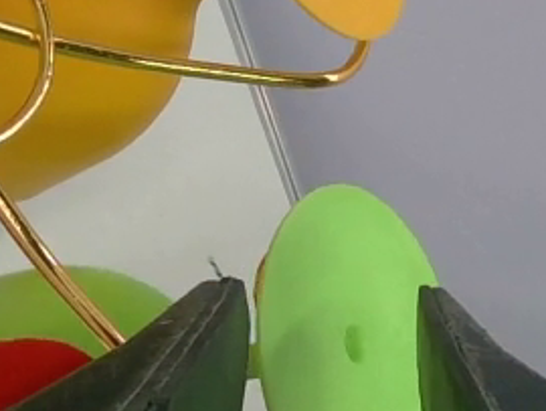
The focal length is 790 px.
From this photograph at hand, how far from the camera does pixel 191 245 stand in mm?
622

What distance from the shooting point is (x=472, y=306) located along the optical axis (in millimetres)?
742

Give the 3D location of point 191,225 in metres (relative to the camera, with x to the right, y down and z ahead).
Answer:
(-0.062, 0.016, 0.626)

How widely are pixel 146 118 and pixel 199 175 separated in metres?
0.363

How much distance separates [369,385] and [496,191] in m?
0.541

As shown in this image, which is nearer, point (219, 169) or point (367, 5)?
point (367, 5)

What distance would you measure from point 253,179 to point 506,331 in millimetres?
278

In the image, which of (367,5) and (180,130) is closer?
(367,5)

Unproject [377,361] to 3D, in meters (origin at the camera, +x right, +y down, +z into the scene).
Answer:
(0.025, 0.037, 0.187)

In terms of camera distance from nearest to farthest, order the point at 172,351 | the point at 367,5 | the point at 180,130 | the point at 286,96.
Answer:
the point at 172,351, the point at 367,5, the point at 180,130, the point at 286,96

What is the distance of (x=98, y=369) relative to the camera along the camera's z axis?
0.100 meters

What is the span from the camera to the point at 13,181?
0.291 metres

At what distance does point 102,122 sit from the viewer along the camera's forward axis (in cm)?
26.6

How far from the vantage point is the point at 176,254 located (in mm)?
609

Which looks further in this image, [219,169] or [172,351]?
[219,169]

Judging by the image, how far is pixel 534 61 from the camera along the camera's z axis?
63.9cm

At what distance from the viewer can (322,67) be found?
0.743 m

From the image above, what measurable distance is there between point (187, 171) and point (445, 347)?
539mm

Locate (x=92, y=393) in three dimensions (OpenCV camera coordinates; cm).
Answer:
(-2.0, 2.1, 9.2)

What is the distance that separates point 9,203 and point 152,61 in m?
0.049

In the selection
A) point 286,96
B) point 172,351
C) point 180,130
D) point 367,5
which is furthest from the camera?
point 286,96

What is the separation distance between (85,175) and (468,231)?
1.145 ft

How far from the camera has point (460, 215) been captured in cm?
71.8
